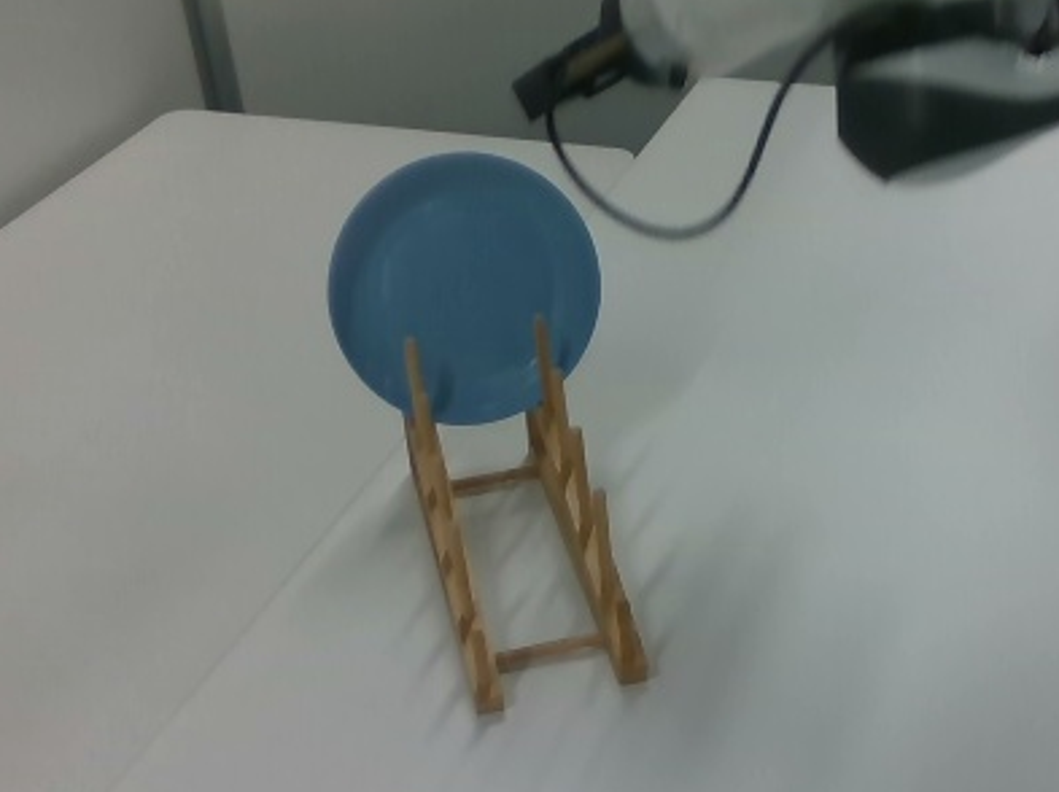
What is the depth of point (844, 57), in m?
0.88
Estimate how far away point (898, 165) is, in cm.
87.0
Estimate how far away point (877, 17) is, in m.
0.85
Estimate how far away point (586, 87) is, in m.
1.03
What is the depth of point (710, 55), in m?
0.89
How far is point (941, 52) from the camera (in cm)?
83.9
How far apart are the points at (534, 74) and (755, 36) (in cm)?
20.4
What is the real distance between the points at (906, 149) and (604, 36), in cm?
21.9
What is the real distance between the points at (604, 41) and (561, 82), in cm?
3.6
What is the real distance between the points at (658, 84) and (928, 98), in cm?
19.9
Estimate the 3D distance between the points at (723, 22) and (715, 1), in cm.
1.5
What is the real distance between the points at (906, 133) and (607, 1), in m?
0.22
